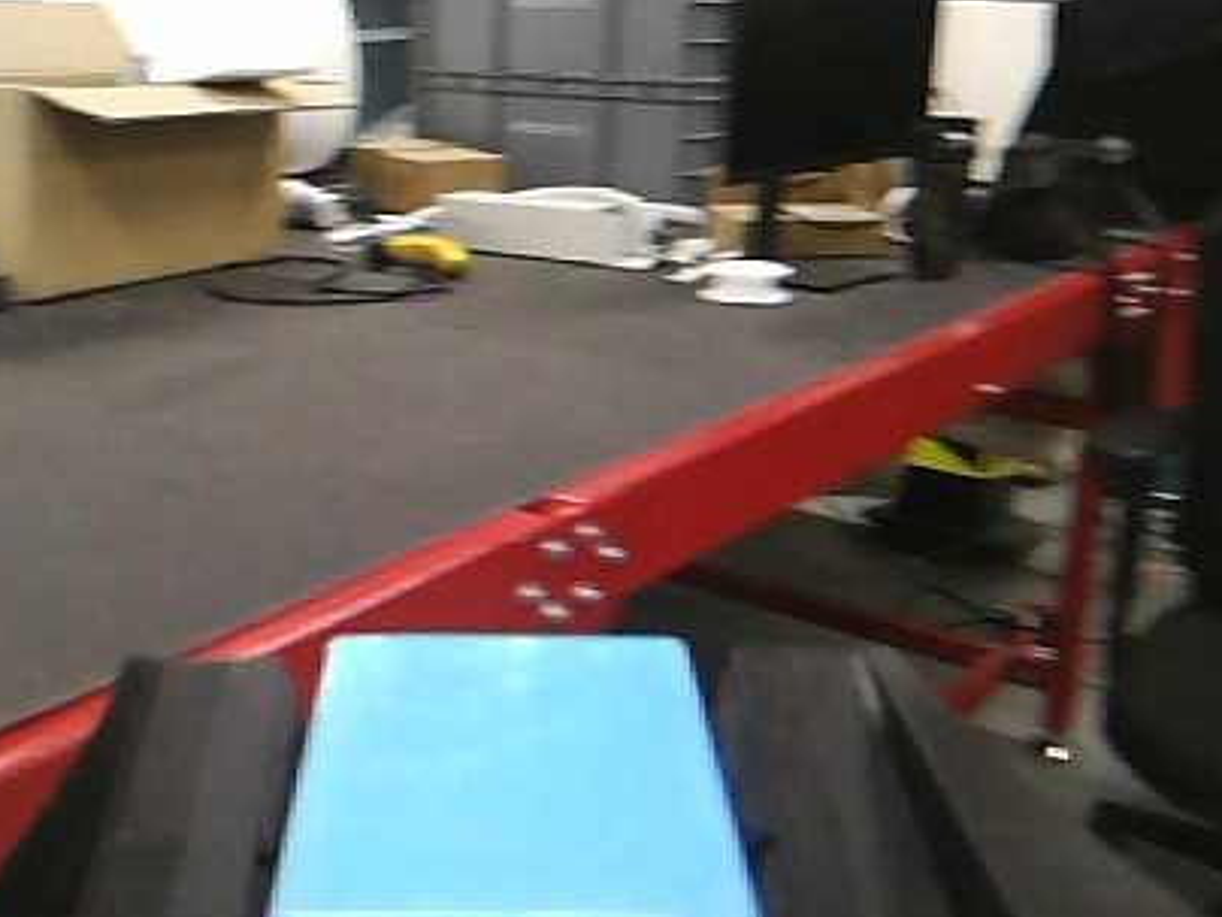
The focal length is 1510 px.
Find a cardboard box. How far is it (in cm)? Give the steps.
Position in the image: (403, 177)
Edges: (355, 175), (506, 175)
Apparent size = 506 − 355 = 151 px
Real size ≈ 24.0 cm
Depth = focal length × real size / apparent size = 1510 × 24.0 / 151 = 240.0 cm
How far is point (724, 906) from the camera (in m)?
0.089
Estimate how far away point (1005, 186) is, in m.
2.031
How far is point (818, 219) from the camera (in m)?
2.088
